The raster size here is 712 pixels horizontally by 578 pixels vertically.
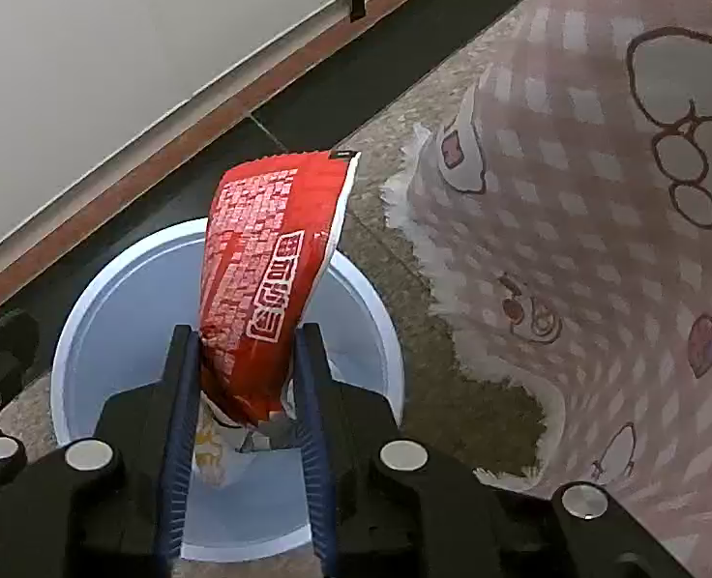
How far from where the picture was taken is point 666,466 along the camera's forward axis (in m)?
0.191

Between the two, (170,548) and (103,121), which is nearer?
(170,548)

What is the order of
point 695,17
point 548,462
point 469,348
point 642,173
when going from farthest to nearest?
point 469,348 → point 548,462 → point 642,173 → point 695,17

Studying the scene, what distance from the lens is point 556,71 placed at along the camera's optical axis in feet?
0.573

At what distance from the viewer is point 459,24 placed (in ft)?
2.654

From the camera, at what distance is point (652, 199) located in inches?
7.06

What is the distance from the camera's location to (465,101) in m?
0.253

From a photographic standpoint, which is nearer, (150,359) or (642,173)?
(642,173)

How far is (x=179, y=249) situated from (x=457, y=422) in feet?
1.183

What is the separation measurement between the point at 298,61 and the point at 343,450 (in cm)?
75.8

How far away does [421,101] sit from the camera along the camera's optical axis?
765mm

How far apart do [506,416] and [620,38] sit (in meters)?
0.543

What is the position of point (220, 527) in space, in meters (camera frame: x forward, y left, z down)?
(0.417, 0.094, 0.182)

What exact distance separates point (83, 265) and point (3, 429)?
0.232 meters

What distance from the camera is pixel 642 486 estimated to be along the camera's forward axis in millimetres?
200

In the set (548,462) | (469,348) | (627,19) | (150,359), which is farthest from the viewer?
(150,359)

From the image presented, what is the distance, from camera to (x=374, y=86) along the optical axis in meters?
0.770

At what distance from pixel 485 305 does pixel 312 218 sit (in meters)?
0.285

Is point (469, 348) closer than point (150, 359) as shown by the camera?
Yes

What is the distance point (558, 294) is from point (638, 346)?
6.0 cm

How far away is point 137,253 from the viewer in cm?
41.3

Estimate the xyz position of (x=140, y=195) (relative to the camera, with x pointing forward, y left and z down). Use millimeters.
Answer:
(715, 271, -116)

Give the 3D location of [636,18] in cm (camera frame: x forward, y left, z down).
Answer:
(13.3, -7.6, -6.6)
